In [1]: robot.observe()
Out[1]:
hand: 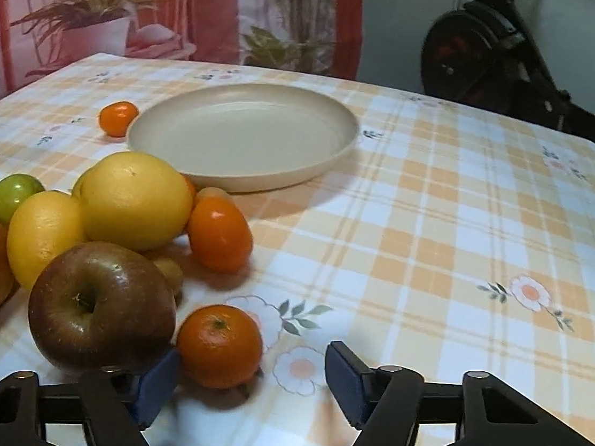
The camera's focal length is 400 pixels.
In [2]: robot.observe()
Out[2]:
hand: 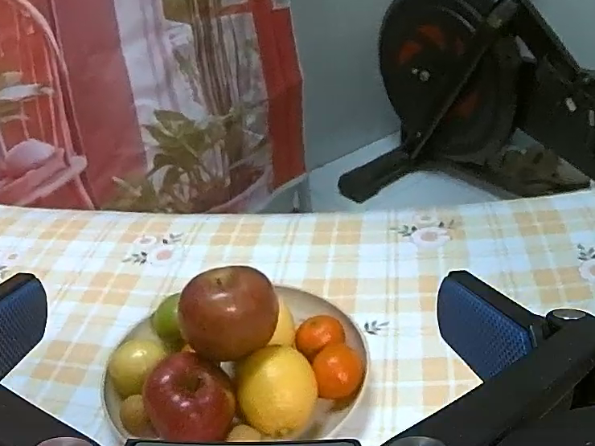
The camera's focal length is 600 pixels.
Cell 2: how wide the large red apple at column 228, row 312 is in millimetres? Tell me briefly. Probably around 63 mm.
